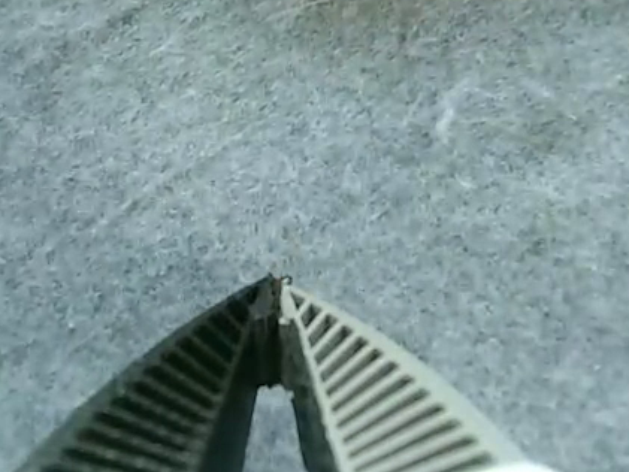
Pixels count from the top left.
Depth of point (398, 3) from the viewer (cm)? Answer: approximately 15.9cm
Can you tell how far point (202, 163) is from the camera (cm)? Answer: approximately 16.1cm
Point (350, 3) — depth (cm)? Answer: approximately 16.1cm
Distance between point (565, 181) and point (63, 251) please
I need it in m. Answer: approximately 0.117m
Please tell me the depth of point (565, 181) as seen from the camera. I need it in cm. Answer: approximately 14.3cm
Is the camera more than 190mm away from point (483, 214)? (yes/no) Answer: no
